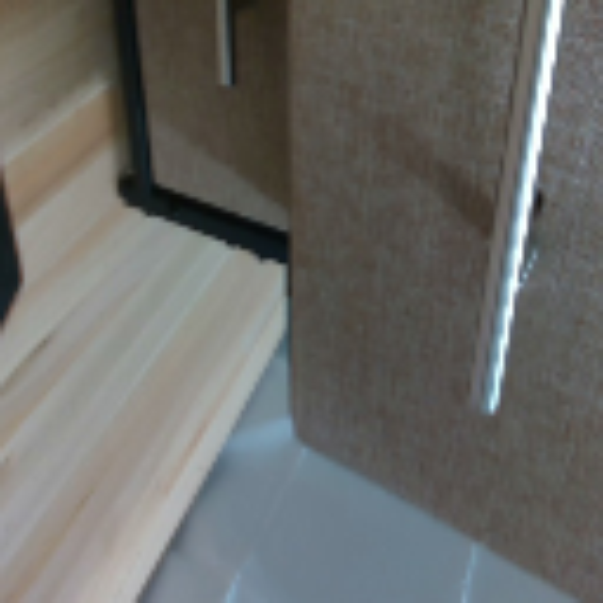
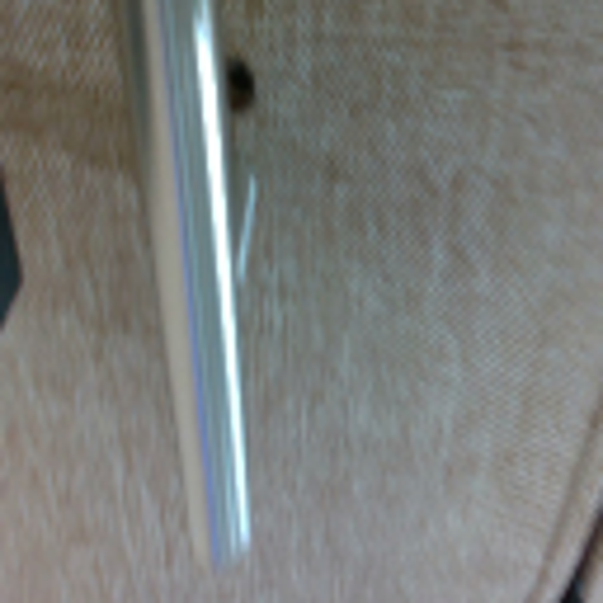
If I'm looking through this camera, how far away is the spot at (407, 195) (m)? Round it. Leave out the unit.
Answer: 0.12
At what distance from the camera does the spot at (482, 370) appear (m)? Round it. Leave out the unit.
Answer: 0.14
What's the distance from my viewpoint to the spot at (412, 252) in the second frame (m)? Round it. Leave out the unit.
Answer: 0.12
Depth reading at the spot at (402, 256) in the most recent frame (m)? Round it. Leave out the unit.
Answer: 0.12
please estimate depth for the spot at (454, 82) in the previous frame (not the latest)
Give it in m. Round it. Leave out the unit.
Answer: 0.20
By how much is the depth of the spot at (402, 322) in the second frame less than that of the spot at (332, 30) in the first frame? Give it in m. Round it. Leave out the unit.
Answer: 0.09
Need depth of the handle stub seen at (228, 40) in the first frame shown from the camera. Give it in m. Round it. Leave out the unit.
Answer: 0.39
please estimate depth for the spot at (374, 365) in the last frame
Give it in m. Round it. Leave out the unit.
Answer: 0.14
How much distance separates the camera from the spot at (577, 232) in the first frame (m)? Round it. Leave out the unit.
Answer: 0.20
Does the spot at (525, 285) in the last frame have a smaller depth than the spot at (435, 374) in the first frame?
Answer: Yes
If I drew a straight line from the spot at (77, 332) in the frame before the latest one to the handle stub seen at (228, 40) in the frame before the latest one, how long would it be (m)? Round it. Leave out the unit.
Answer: 0.22
